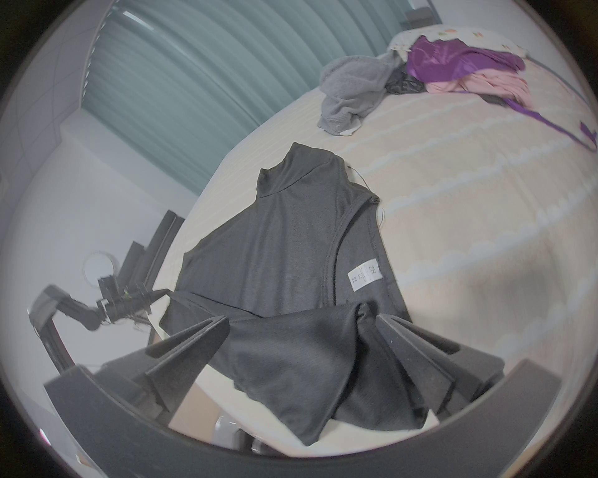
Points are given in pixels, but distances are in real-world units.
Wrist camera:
What is the direct line distance between point (354, 176) and point (303, 128)?

around 13.5in

Estimate the camera's range to point (303, 128).

around 17.2in

Please report the distance between the lens and point (321, 107).

around 11.0in

Which would the camera see as farther away: point (245, 99) or point (243, 217)?

point (245, 99)

Who's farther from the camera here, point (378, 229) or point (338, 115)?

point (338, 115)

Give me the direct distance from point (338, 115) to point (321, 107).

around 2.2in

Point (354, 176) — depth?

around 8.4in

